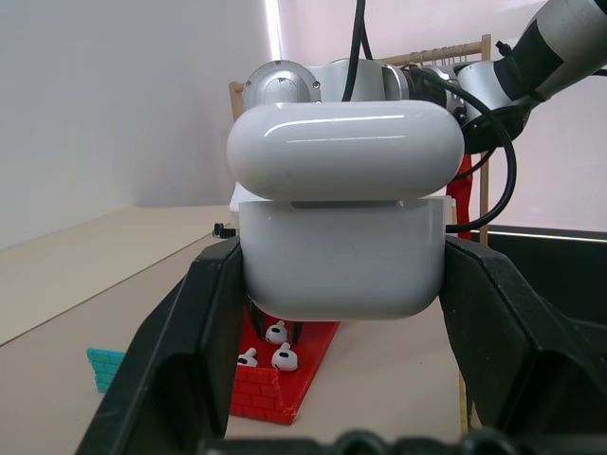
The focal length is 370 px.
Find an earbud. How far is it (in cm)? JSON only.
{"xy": [283, 359], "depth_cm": 24.2}
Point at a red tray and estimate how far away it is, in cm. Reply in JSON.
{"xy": [266, 393], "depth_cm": 20.5}
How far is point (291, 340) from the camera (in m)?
0.278
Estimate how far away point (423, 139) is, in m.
0.073
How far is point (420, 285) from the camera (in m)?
0.085
